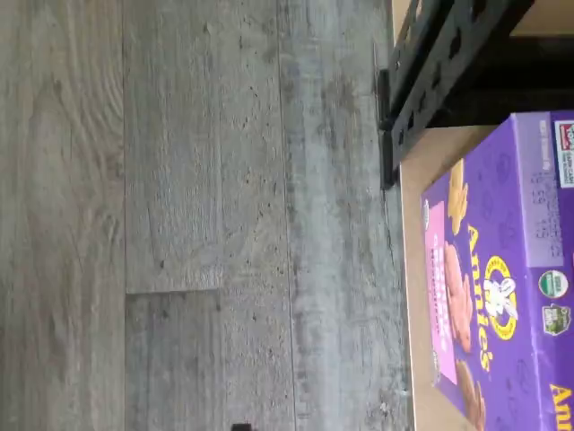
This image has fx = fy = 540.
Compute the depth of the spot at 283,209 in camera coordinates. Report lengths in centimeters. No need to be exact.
~48cm.
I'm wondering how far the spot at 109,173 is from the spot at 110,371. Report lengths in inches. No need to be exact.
~7in.
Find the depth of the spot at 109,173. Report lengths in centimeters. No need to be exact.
~48cm.
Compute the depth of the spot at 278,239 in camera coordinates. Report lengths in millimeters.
~472mm.
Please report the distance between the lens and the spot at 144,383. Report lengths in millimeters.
~460mm.
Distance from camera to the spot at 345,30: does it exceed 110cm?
No.
